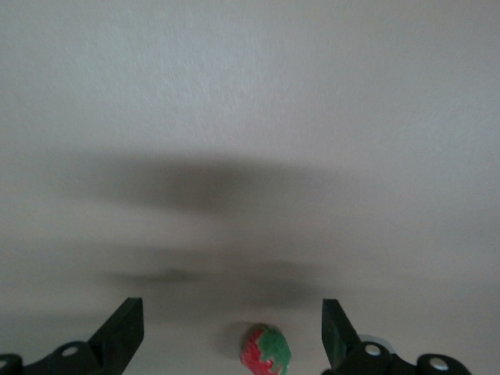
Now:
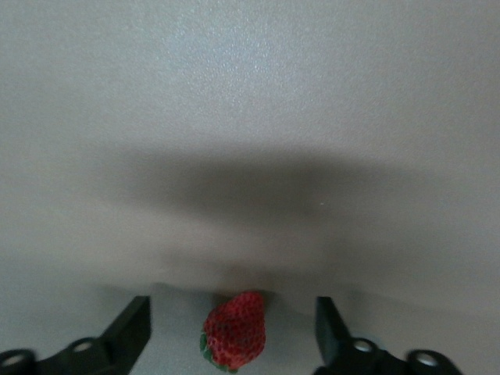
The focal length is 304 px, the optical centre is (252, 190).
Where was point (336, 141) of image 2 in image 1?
[325, 237]
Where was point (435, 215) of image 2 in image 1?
[391, 277]
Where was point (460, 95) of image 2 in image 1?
[401, 201]
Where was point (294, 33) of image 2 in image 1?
[294, 171]
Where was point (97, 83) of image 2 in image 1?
[155, 212]
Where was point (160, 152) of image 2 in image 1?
[203, 256]
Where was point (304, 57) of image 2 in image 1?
[301, 185]
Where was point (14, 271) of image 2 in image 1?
hidden
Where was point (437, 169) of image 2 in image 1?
[390, 247]
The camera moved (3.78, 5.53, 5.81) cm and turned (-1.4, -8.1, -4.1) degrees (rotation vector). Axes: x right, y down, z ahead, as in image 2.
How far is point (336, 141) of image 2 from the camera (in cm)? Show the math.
Match in image 1: (325, 237)
Lens distortion: small
Without the rotation = (325, 237) rotated by (1.4, 8.1, 4.1) degrees = (368, 238)
Shift in y = 238 - 141 = 97 px
Pixels from centre = 238 - 190 = 48 px
Depth = (focal length * move down - pixels from centre * move ahead) / shift = (304 * 5.53 - 48 * 5.81) / 97 = (1681.12 - 278.88) / 97 = 1402.24 / 97 = 14.5 cm
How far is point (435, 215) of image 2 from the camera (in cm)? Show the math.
Match in image 1: (391, 277)
Lens distortion: small
Without the rotation = (391, 277) rotated by (1.4, 8.1, 4.1) degrees = (439, 287)
Shift in y = 287 - 215 = 72 px
Pixels from centre = 287 - 190 = 97 px
Depth = (focal length * move down - pixels from centre * move ahead) / shift = (304 * 5.53 - 97 * 5.81) / 72 = (1681.12 - 563.57) / 72 = 1117.55 / 72 = 15.5 cm
